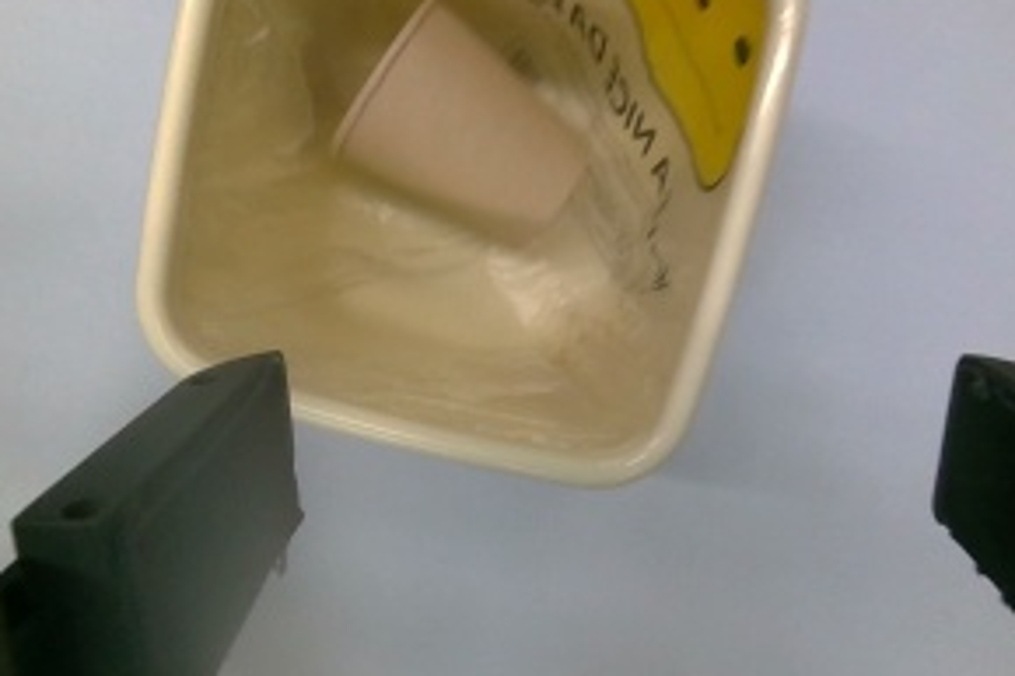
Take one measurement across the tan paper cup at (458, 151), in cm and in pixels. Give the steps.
True span ~ 6.3 cm
Opposite edges: (425, 202), (513, 70)
Apparent span = sqrt((513 - 425)**2 + (202 - 70)**2) = 159 px
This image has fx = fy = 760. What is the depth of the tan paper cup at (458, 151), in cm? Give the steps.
Depth = focal length * true span / apparent span = 760 * 6.3 / 159 = 30.1 cm
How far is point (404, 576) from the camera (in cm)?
36.3
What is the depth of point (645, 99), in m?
0.286
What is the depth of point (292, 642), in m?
0.369
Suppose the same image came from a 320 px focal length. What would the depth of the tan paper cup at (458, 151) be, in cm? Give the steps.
Depth = focal length * true span / apparent span = 320 * 6.3 / 159 = 12.7 cm
